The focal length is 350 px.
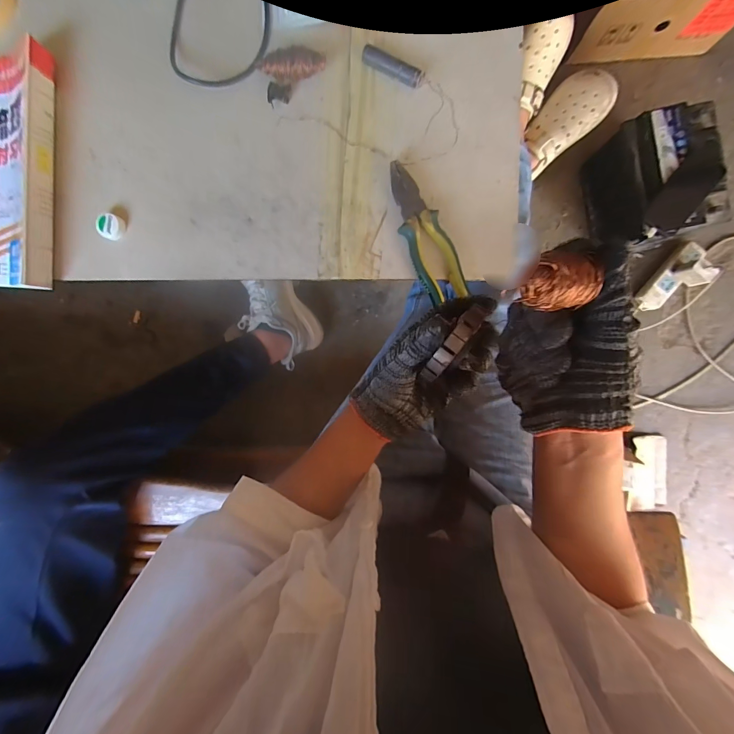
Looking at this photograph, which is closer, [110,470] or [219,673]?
[219,673]

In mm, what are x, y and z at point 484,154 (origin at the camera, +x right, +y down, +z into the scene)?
(145, -263, 436)

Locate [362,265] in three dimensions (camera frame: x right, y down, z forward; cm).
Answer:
(-0.5, -13.0, 45.1)

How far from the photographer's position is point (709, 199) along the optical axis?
0.676 m

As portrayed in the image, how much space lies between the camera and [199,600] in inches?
10.33

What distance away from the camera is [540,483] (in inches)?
11.12

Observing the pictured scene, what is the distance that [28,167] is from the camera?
0.425 meters

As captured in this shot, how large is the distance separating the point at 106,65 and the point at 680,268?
110.9 centimetres

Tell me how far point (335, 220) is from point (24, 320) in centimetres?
94.5

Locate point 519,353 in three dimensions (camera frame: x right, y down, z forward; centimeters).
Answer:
(10.4, -0.9, 23.8)

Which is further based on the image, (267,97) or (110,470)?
(110,470)

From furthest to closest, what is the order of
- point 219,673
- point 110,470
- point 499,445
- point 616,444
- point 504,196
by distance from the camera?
point 110,470
point 499,445
point 504,196
point 616,444
point 219,673

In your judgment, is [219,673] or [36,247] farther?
[36,247]

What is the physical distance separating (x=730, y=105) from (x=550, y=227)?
19.38 inches

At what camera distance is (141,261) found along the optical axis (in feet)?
1.523

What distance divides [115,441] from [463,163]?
2.149 feet

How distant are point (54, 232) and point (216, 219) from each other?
215mm

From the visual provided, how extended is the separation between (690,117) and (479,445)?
76.2 cm

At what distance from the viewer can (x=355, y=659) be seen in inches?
6.79

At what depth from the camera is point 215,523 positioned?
320mm

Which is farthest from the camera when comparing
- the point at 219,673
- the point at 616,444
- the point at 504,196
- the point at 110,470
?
the point at 110,470

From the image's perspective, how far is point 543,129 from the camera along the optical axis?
70.9 centimetres

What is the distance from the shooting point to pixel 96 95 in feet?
1.460
